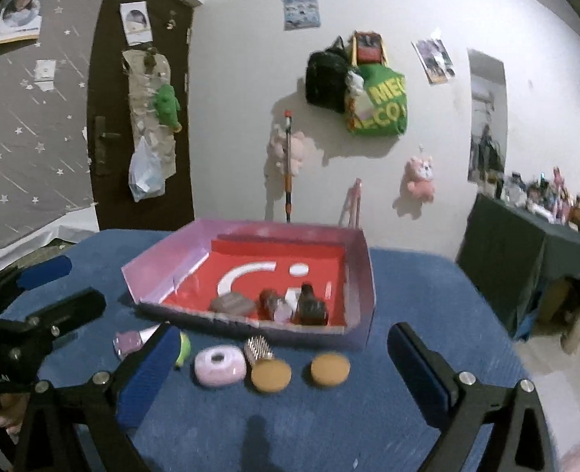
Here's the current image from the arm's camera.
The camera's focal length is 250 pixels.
Compute the depth of point column 87, row 235 in camera coordinates.

0.72 m

Compute the depth of point column 289, row 119 in camera coordinates.

1.22 m

Compute the depth of point column 304, row 173 in camera coordinates.

1.42 m

Compute the depth of point column 339, row 204 in camera coordinates.

1.45 m

Compute the depth of point column 276, row 92 in camera coordinates.

1.28 m

Compute the depth of point column 243, row 336 in camera coordinates.

0.27 m

Let me check the distance from point column 243, row 336 to point column 339, row 204.

1.26 m

Could you tell me how far apart point column 225, row 452 and point column 87, row 235 really are?

0.94 m

